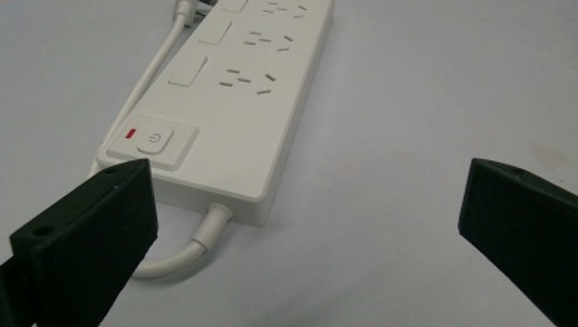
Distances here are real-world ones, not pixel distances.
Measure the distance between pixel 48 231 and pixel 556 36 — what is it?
0.372m

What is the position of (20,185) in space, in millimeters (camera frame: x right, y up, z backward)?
(-146, -12, -173)

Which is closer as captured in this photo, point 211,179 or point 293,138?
point 211,179

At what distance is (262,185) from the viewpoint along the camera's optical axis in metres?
0.149

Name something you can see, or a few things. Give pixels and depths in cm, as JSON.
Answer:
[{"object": "power strip", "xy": [232, 101], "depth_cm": 18.1}]

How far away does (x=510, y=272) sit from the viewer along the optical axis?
0.261ft

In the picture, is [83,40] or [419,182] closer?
[419,182]

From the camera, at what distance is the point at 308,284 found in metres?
0.145

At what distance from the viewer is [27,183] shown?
17.3cm

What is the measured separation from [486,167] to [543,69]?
0.230m

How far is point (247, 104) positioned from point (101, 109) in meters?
0.103

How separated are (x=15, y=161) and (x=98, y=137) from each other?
4.5cm

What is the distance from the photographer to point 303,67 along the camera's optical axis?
0.663 feet

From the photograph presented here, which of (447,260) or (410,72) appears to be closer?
(447,260)

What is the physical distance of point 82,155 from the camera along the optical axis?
0.186 m

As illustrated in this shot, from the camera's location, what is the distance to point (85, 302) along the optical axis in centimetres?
6.5

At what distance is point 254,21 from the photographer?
9.15 inches

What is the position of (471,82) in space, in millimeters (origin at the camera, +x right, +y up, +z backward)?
(134, 59, -236)
